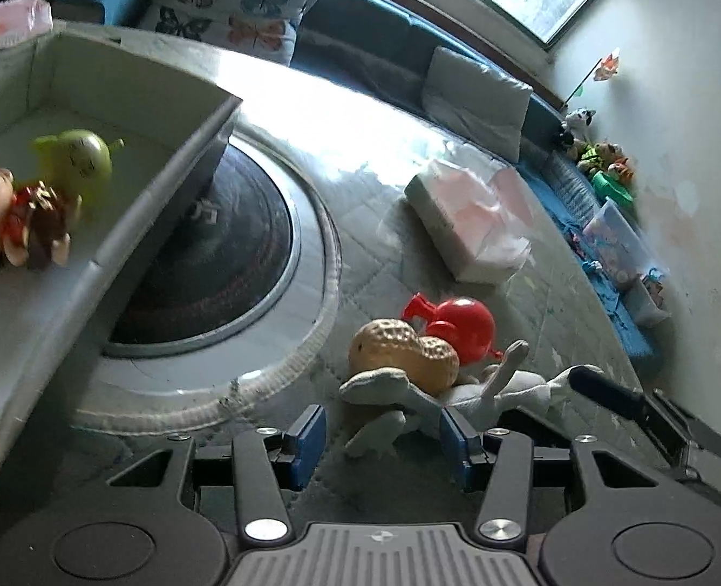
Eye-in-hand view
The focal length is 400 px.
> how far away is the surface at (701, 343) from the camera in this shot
139.5 centimetres
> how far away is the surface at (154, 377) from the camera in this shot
18.2 centimetres
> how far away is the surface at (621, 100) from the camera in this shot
190.7 centimetres
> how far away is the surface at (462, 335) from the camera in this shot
25.5 centimetres
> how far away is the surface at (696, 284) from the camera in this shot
146.1 centimetres
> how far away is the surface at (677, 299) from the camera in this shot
154.8 centimetres
